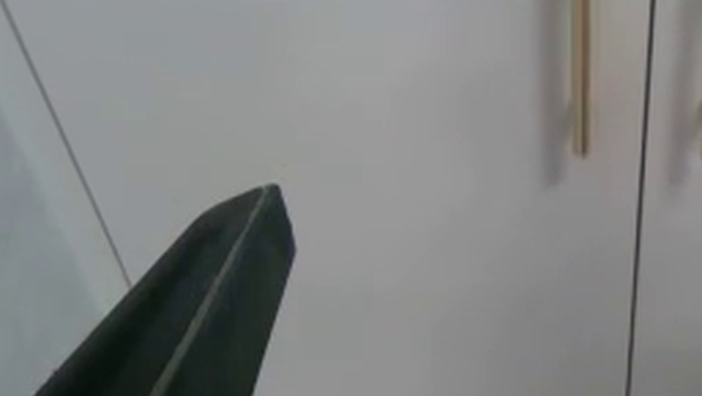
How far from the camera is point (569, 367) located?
669 mm

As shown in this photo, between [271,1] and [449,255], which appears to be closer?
[271,1]

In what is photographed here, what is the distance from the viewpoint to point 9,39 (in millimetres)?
598

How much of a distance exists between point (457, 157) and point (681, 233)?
0.156m

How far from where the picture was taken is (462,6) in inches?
19.58

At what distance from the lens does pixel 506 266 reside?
616mm

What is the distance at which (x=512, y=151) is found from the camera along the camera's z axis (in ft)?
1.807

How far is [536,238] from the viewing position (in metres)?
0.592

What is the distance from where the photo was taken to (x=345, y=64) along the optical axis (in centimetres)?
54.2

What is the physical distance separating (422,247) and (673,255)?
17.4 centimetres

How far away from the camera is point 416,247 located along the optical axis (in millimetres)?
625

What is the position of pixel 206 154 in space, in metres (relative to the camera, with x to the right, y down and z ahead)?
(-0.091, -0.027, 0.616)

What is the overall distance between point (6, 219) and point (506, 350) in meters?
0.356

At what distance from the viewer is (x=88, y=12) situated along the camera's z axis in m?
0.568

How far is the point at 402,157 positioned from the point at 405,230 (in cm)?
6.3

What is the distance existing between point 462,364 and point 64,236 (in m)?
0.307

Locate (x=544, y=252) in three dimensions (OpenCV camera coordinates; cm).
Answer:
(13.1, 3.7, 59.8)

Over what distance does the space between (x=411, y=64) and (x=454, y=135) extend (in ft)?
0.178

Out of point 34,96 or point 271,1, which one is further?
point 34,96

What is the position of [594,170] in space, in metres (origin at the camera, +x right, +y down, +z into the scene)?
(0.151, -0.018, 0.544)
